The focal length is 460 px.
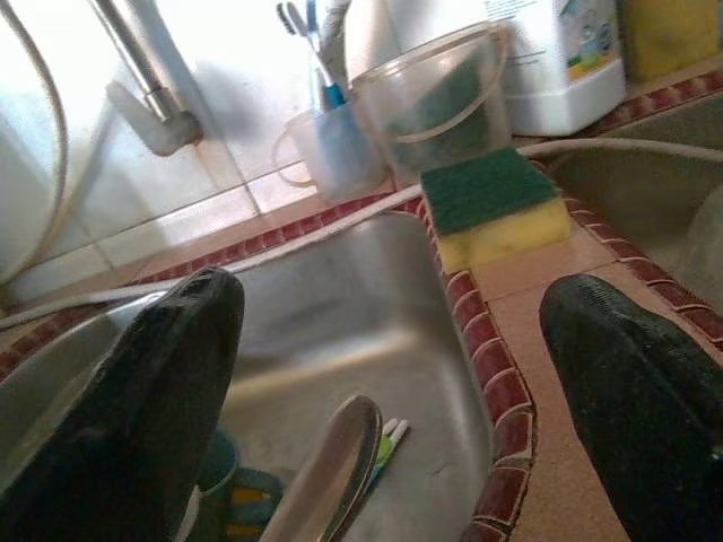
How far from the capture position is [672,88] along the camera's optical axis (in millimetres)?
357

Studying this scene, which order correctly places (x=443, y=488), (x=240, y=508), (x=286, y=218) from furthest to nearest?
(x=286, y=218), (x=443, y=488), (x=240, y=508)

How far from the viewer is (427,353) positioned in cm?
39.9

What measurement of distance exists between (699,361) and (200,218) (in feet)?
1.582

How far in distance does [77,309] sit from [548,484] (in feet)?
1.527

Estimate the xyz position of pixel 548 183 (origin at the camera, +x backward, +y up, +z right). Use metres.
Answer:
(-0.239, 0.043, 0.099)

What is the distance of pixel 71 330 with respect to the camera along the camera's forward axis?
1.436ft

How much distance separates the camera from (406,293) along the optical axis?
0.394m

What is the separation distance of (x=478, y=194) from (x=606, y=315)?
192 millimetres

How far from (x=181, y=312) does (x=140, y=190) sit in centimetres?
45.6

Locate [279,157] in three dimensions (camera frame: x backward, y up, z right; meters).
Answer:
(-0.459, 0.109, -0.081)

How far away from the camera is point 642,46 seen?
0.377m

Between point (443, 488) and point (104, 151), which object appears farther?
point (104, 151)

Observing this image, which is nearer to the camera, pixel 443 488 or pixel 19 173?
pixel 443 488

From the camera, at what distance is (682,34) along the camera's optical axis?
0.371 metres

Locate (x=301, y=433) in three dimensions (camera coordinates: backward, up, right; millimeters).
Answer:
(-405, -148, -53)

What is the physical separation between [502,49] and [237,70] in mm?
236

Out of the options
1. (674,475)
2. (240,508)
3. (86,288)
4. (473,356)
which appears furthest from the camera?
(86,288)

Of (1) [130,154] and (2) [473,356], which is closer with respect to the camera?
(2) [473,356]

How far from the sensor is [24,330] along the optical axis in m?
0.448

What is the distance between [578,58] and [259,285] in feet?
1.028

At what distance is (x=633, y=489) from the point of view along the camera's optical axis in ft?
0.233

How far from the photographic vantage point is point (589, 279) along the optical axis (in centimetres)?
9.1
